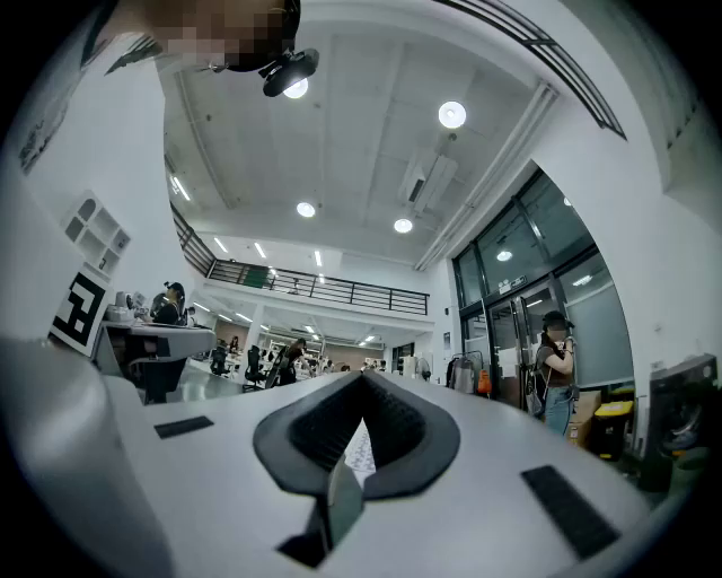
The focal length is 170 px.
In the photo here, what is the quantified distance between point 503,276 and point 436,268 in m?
2.642

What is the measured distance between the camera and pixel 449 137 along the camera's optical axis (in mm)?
3030

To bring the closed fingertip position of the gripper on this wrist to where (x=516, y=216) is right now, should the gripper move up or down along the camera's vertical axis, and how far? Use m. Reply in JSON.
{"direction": "up", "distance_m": 1.648}

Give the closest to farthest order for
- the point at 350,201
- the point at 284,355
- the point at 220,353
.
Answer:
the point at 284,355, the point at 220,353, the point at 350,201

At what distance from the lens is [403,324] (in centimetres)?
522.0

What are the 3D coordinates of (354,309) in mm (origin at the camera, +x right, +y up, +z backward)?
(-252, -677, -5086)

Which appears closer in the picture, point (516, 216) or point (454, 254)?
point (516, 216)

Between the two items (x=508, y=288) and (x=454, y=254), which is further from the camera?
(x=454, y=254)

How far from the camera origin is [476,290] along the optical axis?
4.143 metres

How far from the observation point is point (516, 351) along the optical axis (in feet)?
8.172

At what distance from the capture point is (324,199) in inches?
216.49

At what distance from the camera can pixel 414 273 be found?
6359 millimetres

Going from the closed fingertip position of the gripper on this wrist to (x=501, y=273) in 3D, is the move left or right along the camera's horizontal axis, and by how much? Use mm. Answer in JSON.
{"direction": "right", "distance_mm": 3213}

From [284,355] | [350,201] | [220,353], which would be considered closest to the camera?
[284,355]

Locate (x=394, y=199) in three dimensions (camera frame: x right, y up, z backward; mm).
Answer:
(1022, 2900, -5194)

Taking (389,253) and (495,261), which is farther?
(389,253)

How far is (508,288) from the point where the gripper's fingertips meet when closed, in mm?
4064

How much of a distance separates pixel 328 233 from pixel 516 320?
6.152 meters

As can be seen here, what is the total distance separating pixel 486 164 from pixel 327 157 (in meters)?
4.416

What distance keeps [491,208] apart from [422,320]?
12.238 ft

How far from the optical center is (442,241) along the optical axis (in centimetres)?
493.3

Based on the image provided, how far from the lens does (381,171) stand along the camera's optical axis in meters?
4.440

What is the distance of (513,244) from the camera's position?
2.993 metres

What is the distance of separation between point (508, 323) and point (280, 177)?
24.537 ft

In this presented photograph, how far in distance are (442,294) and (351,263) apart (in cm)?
333.4

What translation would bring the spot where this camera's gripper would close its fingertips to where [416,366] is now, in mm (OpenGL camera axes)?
(1767, -2537, -5063)

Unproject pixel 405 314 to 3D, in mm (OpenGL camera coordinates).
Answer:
(1337, -852, -5254)
